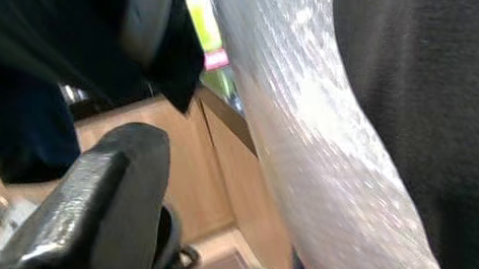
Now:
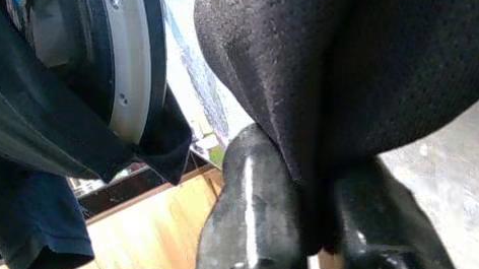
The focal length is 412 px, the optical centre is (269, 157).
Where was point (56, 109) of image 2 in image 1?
[62, 15]
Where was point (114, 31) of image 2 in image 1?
out of view
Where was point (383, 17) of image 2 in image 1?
out of view
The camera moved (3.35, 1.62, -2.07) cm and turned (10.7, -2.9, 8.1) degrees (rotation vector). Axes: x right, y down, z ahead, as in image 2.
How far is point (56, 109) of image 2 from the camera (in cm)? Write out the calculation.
Match in image 1: (62, 15)
Lens distortion: small
Without the rotation = (62, 15) rotated by (-10.7, 2.9, -8.1) degrees = (83, 126)
Parallax in x = 83 − 56 = 27 px
Pixels from centre = 83 − 269 = -186 px
Depth = (focal length × move right − pixels from centre × move ahead) ÷ parallax = (412 × 3.35 − (-186) × (-2.07)) ÷ 27 = (1380.2 − 385.02) ÷ 27 = 995.18 ÷ 27 = 36.9 cm
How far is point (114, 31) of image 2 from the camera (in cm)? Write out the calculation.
Match in image 1: out of view, so can't triangulate
Estimated depth ≈ 36.6 cm
